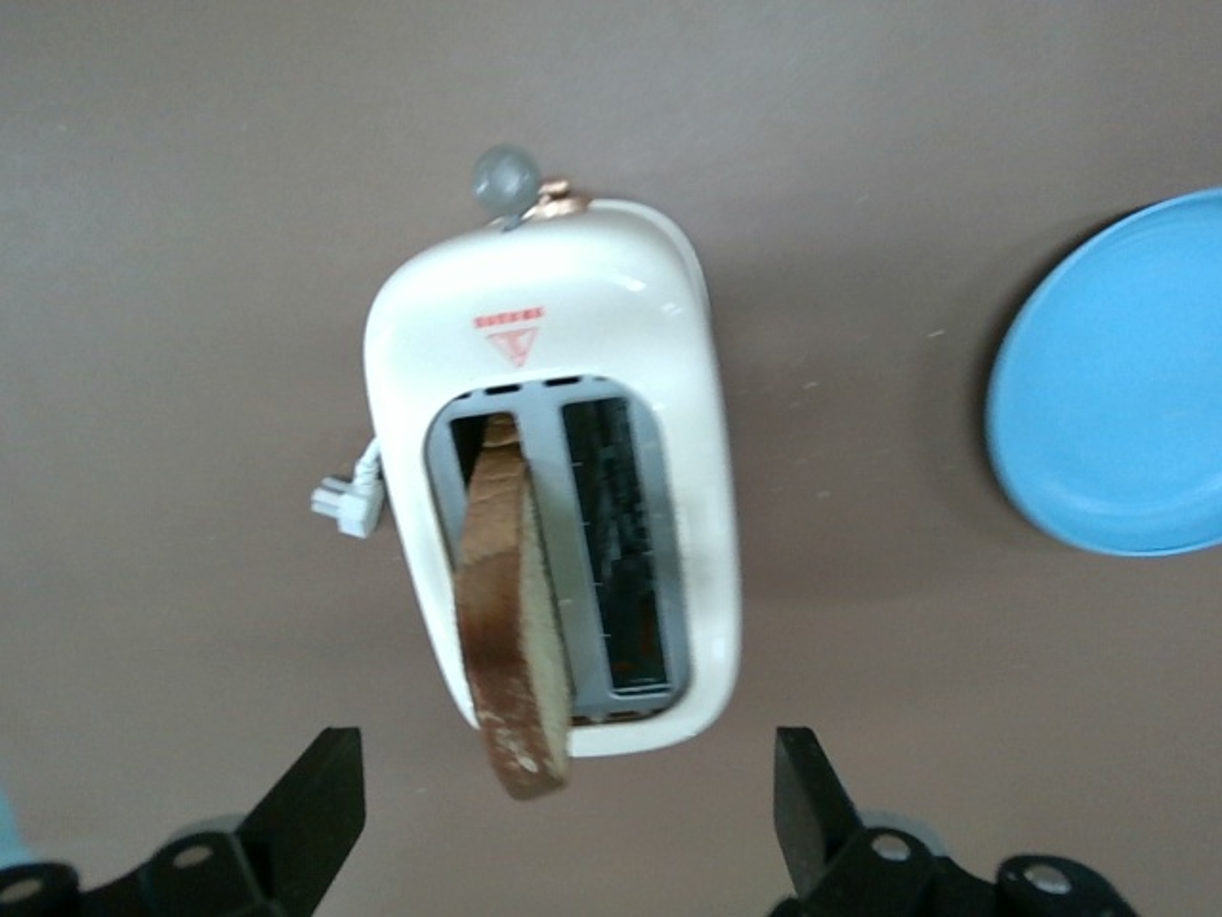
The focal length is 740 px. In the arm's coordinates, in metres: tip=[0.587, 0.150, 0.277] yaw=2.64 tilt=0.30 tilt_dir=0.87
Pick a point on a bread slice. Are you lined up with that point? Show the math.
Bread slice: pixel (510, 640)
Where the gripper would land: (611, 493)
Error right in the picture ≈ -0.024 m
Error up in the picture ≈ -0.010 m
Picture right, in the arm's axes = (cos(yaw), sin(yaw)) = (cos(2.64), sin(2.64)) = (-0.877, 0.481)
Picture up, in the arm's axes = (-sin(yaw), cos(yaw)) = (-0.481, -0.877)
Move = error right · picture right + error up · picture up = -0.024 · (-0.877, 0.481) + (-0.010) · (-0.481, -0.877) = (0.026, -0.003) m
New position = tip + move = (0.587, 0.150) + (0.026, -0.003) = (0.613, 0.147) m
Length of the move = √(0.026² + (-0.003)²) = 0.026 m
Lined up (within 0.02 m)? 0.026 ≥ 0.02, so no
